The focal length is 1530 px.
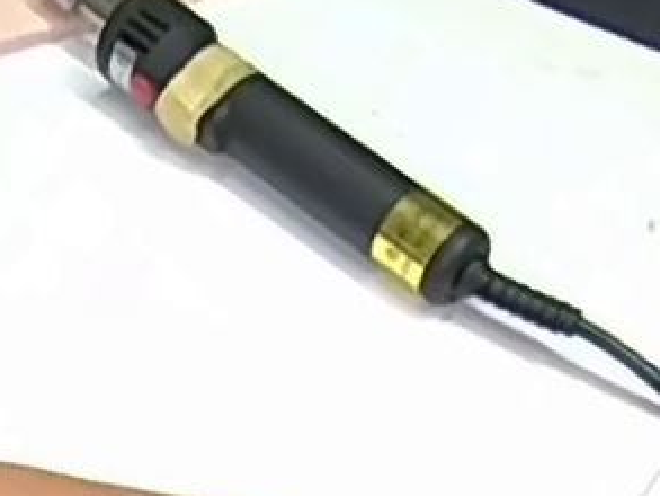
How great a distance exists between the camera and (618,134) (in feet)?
1.878

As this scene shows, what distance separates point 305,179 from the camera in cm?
52.3

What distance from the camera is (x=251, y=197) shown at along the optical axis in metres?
0.533

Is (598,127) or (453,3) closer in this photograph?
(598,127)

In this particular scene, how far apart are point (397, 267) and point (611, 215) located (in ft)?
0.315

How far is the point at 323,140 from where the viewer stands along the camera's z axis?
1.728ft

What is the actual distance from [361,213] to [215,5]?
0.149 meters

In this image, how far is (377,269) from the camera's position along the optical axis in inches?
20.00

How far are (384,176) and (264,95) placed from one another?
0.053 m

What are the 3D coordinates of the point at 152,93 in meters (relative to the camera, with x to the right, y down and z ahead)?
(-0.063, -0.055, 0.541)

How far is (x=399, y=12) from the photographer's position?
628 millimetres

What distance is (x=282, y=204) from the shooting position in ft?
1.729

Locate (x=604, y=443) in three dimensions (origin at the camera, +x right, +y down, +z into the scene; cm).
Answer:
(8.8, 6.3, 50.2)

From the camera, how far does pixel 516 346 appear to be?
0.499 m

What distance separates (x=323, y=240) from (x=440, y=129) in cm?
8.8

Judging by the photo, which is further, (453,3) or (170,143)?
(453,3)

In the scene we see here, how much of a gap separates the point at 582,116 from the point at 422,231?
4.49 inches

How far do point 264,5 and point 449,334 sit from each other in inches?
7.20

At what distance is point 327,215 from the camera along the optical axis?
1.699 ft

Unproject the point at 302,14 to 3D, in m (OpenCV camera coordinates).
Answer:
(-0.011, -0.094, 0.621)
